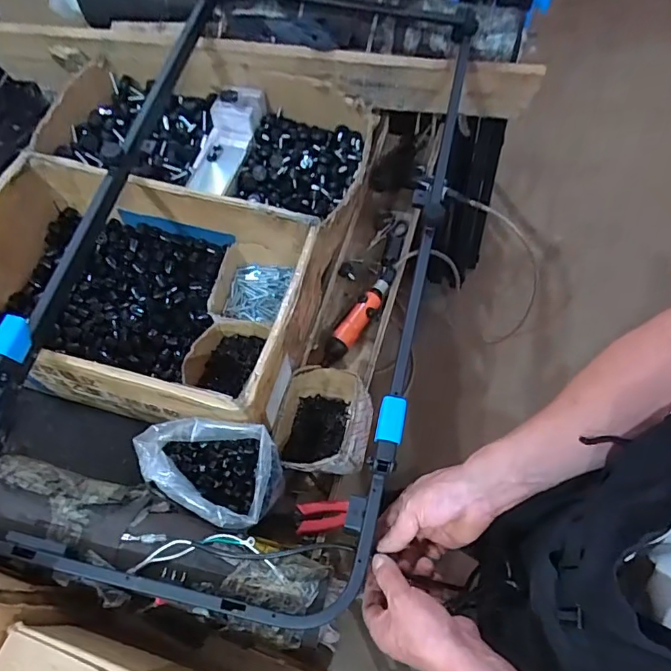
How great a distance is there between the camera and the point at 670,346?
0.441 meters

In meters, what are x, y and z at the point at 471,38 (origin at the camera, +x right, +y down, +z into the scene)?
(0.249, -0.528, 1.037)

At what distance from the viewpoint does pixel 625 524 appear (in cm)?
33.1

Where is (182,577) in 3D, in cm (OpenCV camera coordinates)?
(-16.8, 26.8, 50.1)

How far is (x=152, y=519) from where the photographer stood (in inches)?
22.17

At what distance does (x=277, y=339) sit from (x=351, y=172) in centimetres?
46.6

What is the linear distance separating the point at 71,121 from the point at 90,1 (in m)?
0.354

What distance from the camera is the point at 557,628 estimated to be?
16.36 inches

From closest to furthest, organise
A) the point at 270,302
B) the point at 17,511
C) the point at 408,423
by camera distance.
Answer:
the point at 17,511
the point at 270,302
the point at 408,423

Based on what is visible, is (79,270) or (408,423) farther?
(408,423)

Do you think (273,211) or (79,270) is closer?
(273,211)

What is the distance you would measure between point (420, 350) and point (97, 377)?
1116mm

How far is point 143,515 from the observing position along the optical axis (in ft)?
1.848

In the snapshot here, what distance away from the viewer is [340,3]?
1.066 metres

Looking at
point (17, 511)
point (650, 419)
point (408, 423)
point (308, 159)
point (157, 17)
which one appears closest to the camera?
point (650, 419)

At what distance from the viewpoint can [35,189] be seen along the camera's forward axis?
0.906 meters

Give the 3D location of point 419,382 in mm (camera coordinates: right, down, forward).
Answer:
(271, 170, 1632)

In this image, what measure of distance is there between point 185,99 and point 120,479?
794 mm

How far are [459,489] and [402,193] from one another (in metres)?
0.798

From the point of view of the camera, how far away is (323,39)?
1038 mm

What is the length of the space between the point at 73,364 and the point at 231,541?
1.077 feet

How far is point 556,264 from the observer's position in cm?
185.4

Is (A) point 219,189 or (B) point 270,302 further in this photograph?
(A) point 219,189
